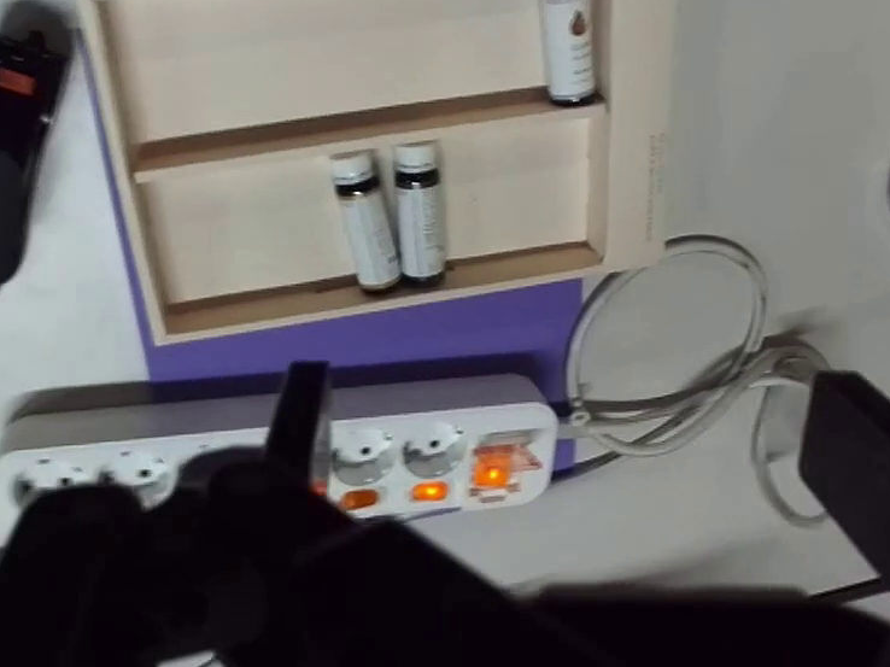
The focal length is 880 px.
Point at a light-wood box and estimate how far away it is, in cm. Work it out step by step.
Location: (277, 62)
Opposite edges: (109, 155), (669, 67)
Span in pixels = √((669 - 109)² + (155 - 67)²) = 567 px
Real span ≈ 28.2 cm
Depth = focal length × real span / span in pixels = 880 × 28.2 / 567 = 43.8 cm
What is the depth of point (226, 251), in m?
0.477
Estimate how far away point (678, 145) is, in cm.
51.0
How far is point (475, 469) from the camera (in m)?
0.532
